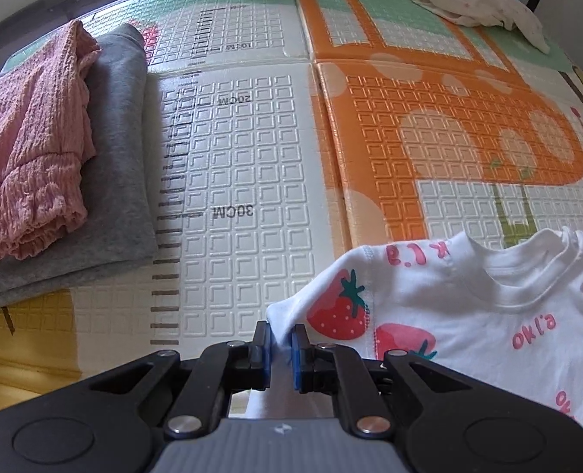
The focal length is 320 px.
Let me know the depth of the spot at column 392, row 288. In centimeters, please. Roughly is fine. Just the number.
18
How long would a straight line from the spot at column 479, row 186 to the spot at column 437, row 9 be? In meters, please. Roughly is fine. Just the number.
0.36
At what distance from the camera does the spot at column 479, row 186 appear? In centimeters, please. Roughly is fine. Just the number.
23
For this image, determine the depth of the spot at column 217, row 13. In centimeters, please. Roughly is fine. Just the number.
35
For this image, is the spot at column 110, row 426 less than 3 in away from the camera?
yep
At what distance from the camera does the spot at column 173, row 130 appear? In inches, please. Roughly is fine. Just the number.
10
